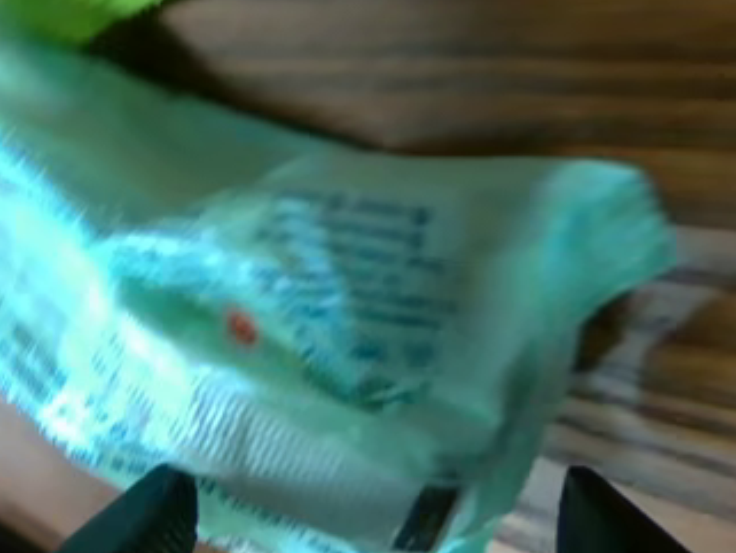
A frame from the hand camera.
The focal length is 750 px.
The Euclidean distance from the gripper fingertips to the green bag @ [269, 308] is 2.9 centimeters.
